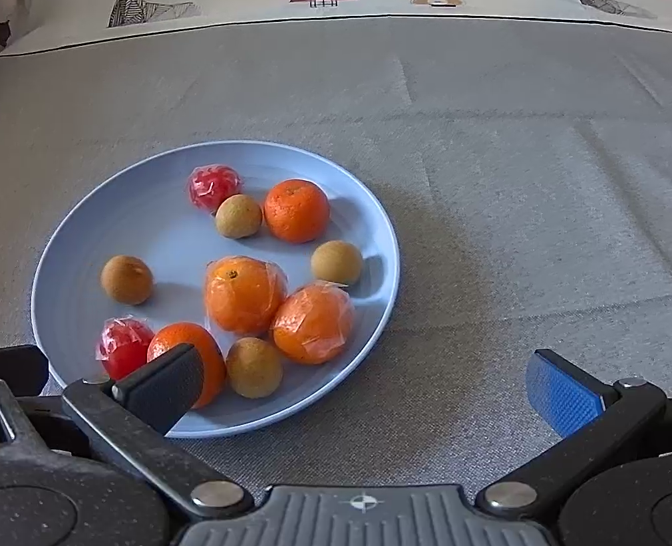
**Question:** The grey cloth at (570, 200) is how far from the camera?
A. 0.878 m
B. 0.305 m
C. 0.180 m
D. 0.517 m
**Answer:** B

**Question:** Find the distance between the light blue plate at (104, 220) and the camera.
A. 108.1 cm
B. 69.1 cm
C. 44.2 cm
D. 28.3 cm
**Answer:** D

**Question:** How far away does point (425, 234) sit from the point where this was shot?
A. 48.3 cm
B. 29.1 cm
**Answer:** B

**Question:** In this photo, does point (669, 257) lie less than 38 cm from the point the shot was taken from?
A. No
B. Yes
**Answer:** B

